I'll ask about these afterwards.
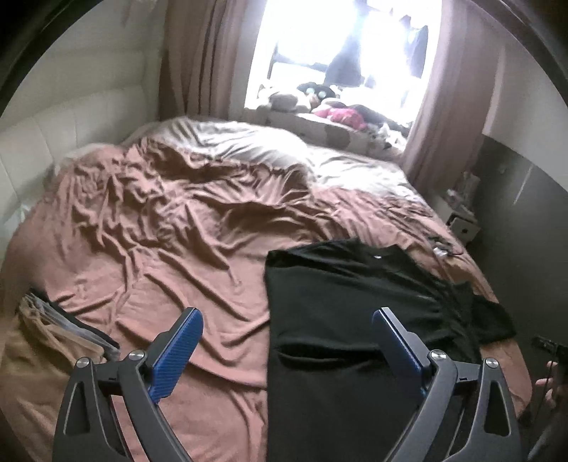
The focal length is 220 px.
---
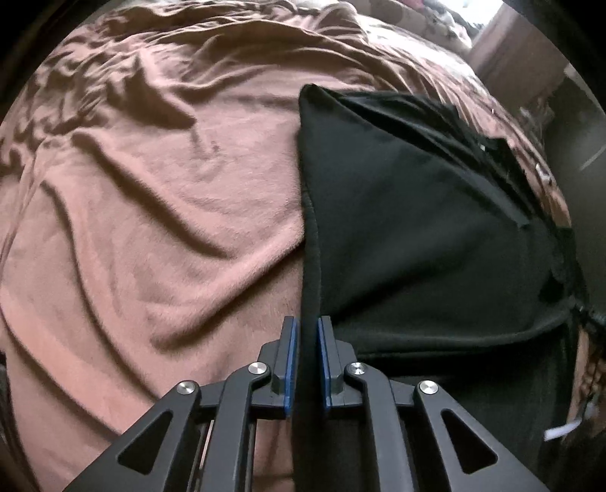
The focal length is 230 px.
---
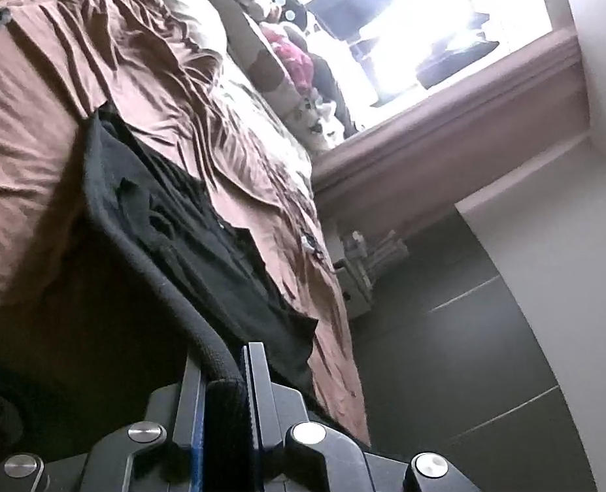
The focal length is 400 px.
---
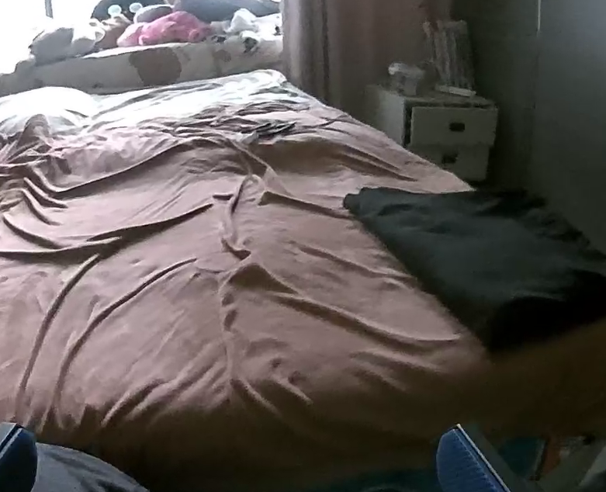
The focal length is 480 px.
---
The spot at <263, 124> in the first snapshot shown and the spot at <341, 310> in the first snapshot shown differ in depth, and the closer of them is the spot at <341, 310> in the first snapshot shown.
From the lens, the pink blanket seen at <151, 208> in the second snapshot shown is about 130 millimetres away.
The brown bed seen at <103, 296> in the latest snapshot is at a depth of 504 millimetres.
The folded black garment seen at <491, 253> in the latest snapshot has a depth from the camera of 547 millimetres.
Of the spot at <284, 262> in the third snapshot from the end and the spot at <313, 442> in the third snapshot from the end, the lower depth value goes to the spot at <313, 442> in the third snapshot from the end.
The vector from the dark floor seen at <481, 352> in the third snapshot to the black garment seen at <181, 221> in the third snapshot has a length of 1797 millimetres.
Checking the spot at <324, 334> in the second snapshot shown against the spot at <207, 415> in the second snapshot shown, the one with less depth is the spot at <207, 415> in the second snapshot shown.
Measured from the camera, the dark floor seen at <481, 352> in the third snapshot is 1862 millimetres away.
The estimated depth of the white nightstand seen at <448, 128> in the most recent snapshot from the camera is 1999 millimetres.
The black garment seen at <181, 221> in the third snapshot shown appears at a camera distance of 560 millimetres.
